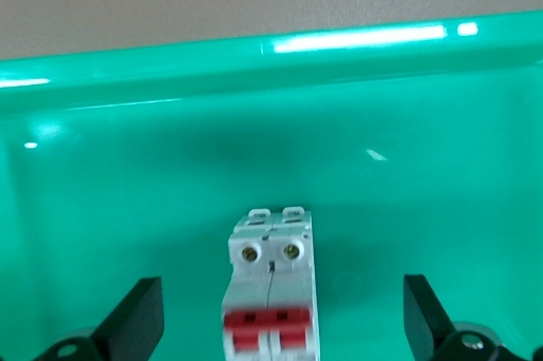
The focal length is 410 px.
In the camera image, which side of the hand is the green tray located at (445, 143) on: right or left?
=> right
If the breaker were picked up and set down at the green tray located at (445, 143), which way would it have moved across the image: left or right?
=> right
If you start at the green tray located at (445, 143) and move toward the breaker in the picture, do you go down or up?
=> down
